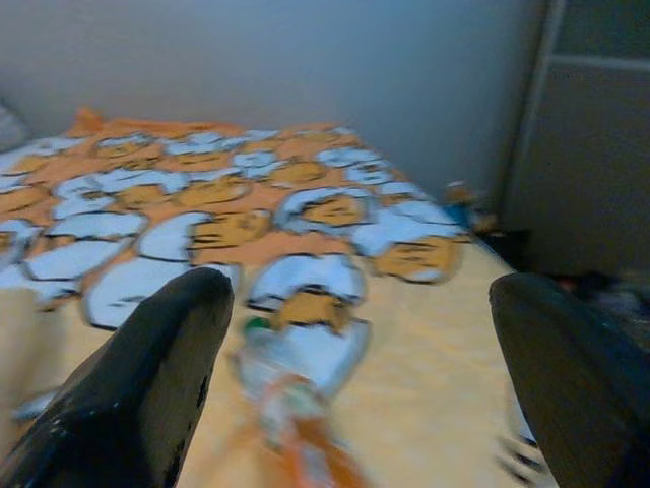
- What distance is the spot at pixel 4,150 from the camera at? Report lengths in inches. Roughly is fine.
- Approx. 39 in
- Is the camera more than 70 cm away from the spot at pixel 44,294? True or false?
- False
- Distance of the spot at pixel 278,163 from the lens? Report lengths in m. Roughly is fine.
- Approx. 0.89 m
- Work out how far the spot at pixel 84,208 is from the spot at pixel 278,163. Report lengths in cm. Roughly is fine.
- Approx. 38 cm
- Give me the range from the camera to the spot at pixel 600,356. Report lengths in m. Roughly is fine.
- Approx. 0.07 m
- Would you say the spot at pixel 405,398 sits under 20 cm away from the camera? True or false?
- False
